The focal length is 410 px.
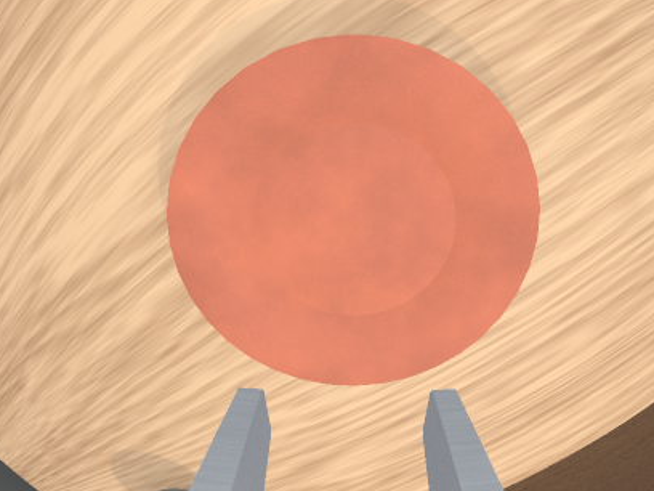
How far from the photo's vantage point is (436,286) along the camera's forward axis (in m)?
0.196

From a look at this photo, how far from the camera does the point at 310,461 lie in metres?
0.265

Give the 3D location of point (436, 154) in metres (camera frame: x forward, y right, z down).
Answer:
(0.170, 0.048, -0.040)

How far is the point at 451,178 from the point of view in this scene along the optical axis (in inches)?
6.87

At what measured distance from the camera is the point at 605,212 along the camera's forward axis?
0.594 feet

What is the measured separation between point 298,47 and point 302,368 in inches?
6.07

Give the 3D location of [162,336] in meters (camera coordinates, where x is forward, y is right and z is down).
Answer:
(0.223, -0.098, 0.053)

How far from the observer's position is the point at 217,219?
0.180 meters

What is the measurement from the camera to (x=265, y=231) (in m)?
0.189

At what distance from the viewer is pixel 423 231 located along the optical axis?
0.611 ft

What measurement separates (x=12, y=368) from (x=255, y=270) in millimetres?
242

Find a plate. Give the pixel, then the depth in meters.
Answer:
[353, 211], 0.183 meters

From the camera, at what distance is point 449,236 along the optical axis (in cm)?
18.7
